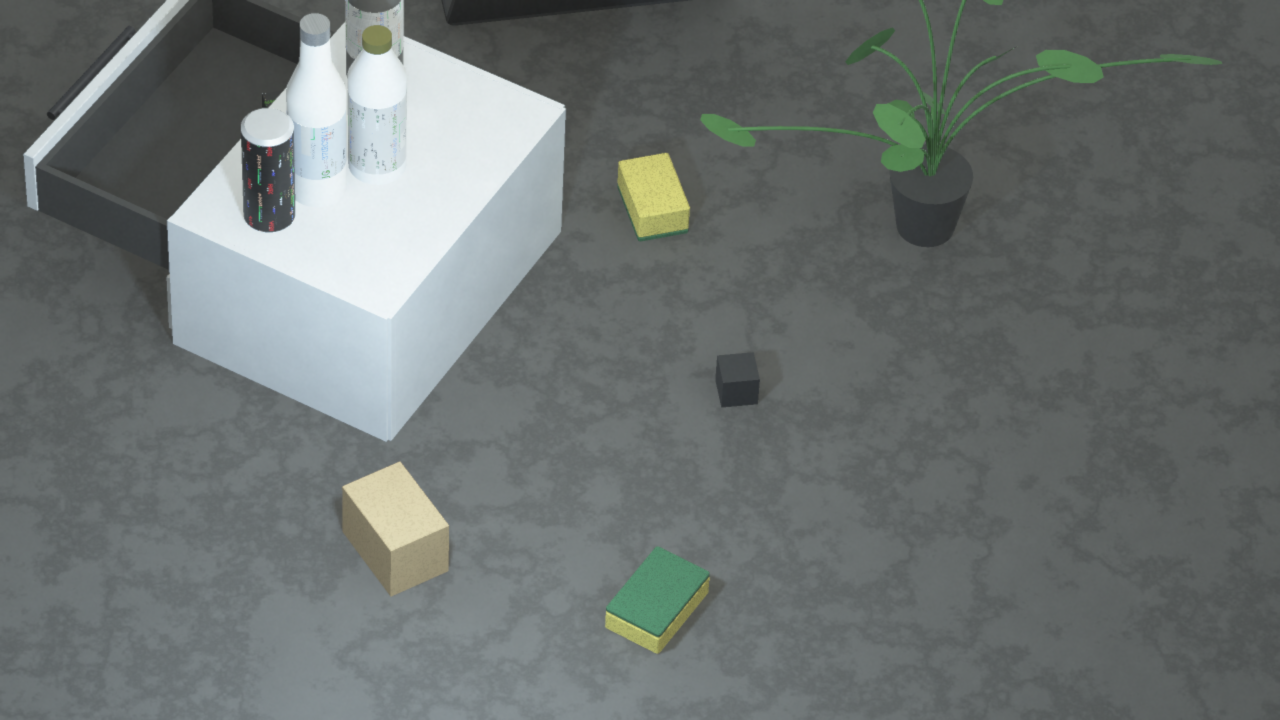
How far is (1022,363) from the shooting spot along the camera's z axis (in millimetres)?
5243

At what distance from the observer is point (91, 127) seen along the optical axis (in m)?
5.220

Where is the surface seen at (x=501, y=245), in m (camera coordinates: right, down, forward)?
(-0.144, -0.119, 5.199)

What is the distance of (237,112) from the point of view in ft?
17.414

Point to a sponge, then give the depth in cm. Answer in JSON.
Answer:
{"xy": [653, 197], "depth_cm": 532.9}

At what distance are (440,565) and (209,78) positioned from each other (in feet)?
2.162

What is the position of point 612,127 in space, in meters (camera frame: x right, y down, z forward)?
(-0.030, -0.254, 5.454)

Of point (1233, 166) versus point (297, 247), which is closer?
point (297, 247)

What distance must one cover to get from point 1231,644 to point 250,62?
123.0cm

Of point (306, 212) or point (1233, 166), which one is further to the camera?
point (1233, 166)

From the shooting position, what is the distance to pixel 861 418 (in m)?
5.183

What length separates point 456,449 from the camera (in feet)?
16.841

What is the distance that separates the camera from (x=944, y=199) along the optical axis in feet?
17.346

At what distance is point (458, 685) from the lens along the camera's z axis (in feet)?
16.164

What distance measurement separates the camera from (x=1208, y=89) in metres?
5.528

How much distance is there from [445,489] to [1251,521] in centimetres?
82.4

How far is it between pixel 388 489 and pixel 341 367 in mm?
162

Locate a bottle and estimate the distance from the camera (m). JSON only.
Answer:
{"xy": [377, 110], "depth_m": 5.044}
